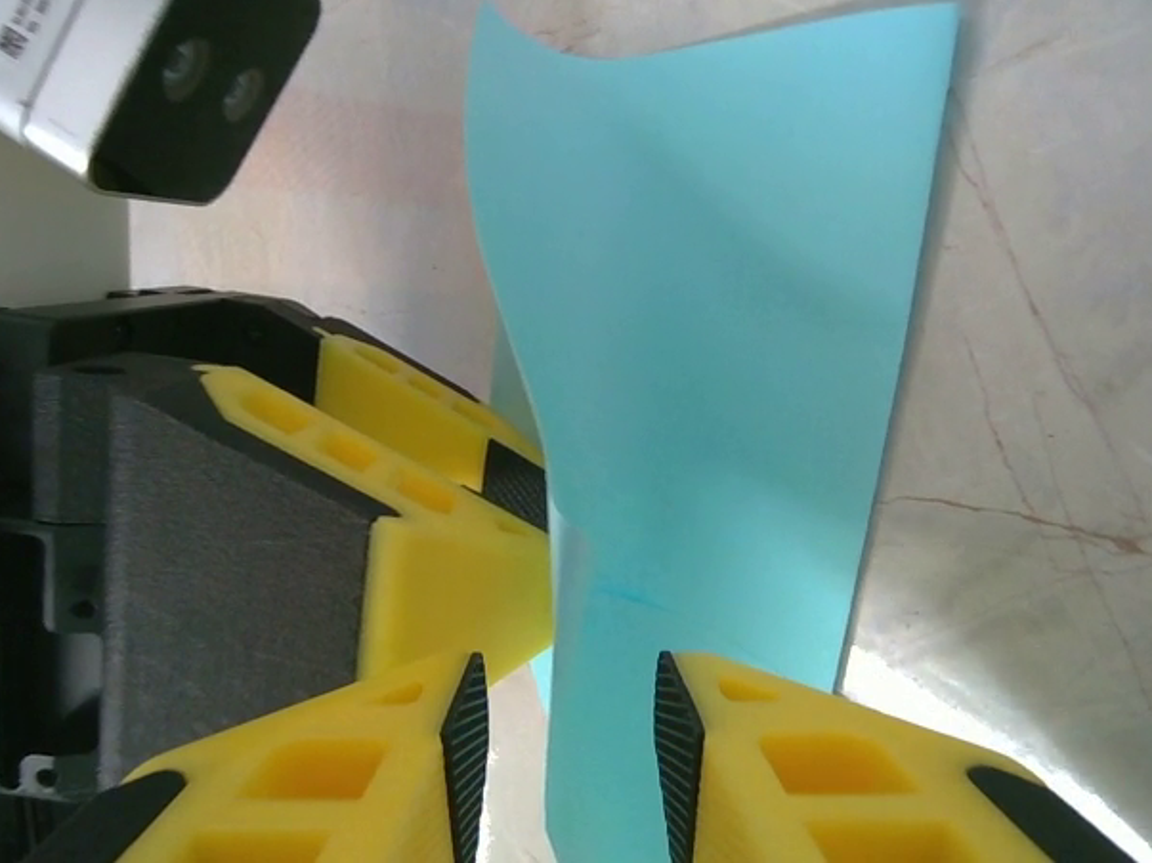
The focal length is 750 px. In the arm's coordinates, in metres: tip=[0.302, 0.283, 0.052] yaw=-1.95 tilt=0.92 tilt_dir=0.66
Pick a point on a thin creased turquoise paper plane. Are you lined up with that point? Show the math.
Thin creased turquoise paper plane: pixel (702, 214)
Where the gripper would land if it went straight down: (766, 615)
Error right in the picture ≈ -0.011 m
Error up in the picture ≈ 0.065 m
Picture right, in the arm's axes = (cos(yaw), sin(yaw)) = (cos(-1.95), sin(-1.95)) = (-0.370, -0.929)
Picture up, in the arm's axes = (-sin(yaw), cos(yaw)) = (0.929, -0.370)
Move = error right · picture right + error up · picture up = -0.011 · (-0.370, -0.929) + 0.065 · (0.929, -0.370) = (0.064, -0.014) m
New position = tip + move = (0.302, 0.283) + (0.064, -0.014) = (0.366, 0.269) m
Length of the move = √(0.064² + (-0.014)²) = 0.066 m
Lined up (within 0.02 m)? 0.066 ≥ 0.02, so no
